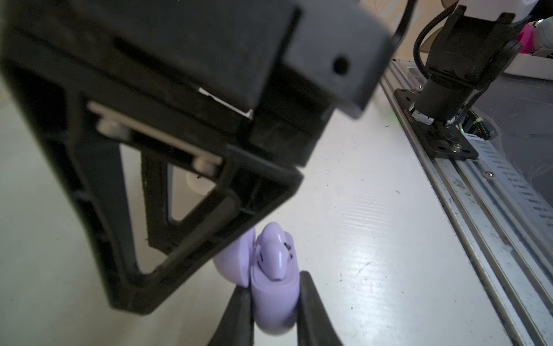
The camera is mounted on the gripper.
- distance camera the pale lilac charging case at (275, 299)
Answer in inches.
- ~2.8 in
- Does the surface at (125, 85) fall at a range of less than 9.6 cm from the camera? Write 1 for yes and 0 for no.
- 1
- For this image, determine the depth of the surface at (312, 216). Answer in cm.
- ~21.8 cm
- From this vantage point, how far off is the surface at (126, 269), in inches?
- ~2.6 in
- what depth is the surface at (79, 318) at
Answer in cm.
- ~15.0 cm
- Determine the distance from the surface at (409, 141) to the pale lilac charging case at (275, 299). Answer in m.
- ~0.347 m
